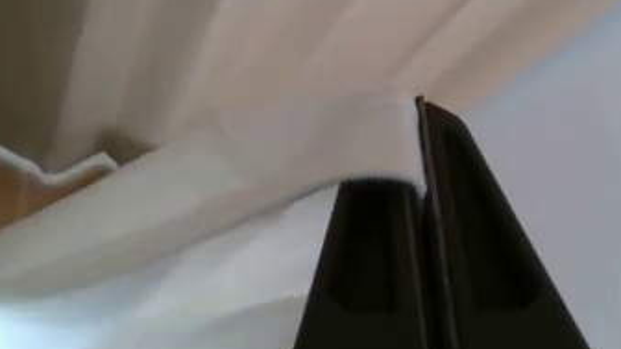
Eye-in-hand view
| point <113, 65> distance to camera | 101.6 centimeters. |
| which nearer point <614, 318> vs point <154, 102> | Point <614, 318>. |
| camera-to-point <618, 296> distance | 91.8 centimeters. |
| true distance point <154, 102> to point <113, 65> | 14.4 centimeters. |
